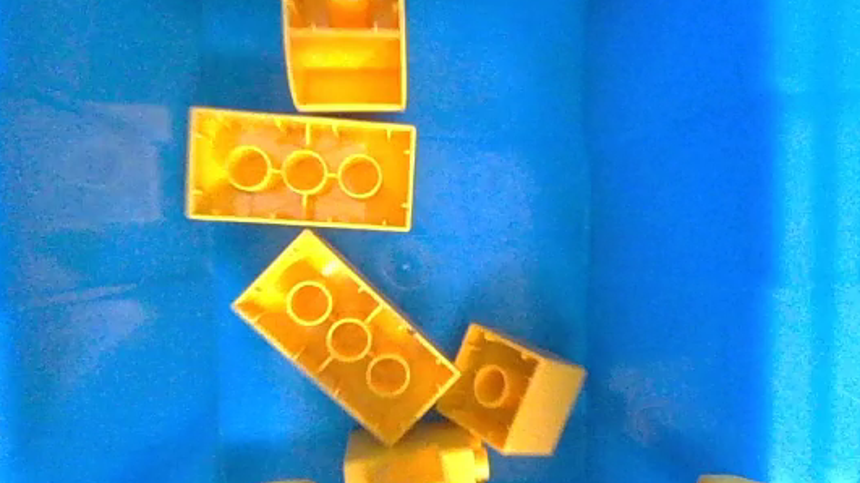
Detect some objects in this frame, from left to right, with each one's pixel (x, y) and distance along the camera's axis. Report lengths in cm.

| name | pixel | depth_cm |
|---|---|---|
| yellow toy brick | [242, 166] | 18.4 |
| yellow toy brick | [310, 303] | 19.0 |
| yellow toy brick | [519, 399] | 19.9 |

